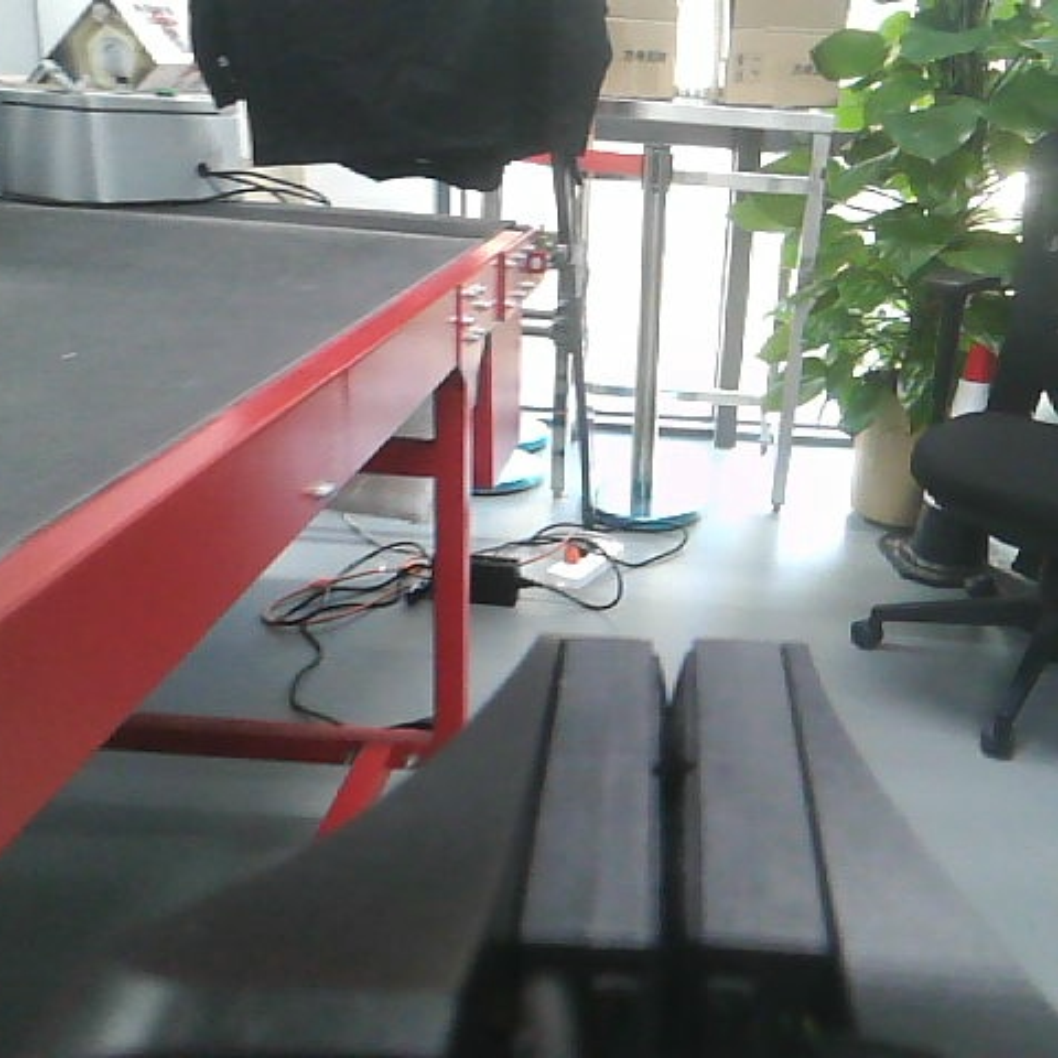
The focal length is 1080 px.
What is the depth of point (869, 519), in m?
2.757
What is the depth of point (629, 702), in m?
0.103
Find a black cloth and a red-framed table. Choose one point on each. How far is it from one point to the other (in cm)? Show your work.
Black cloth: at (397, 87), depth ≈ 149.2 cm
Red-framed table: at (164, 331), depth ≈ 84.1 cm
Difference across the image ≈ 42.3 cm
Depth difference = 149.2 − 84.1 = 65.1 cm
Distance = √(difference across the image² + depth difference²) = √(42.3² + 65.1²) = 77.6 cm
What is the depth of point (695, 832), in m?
0.083
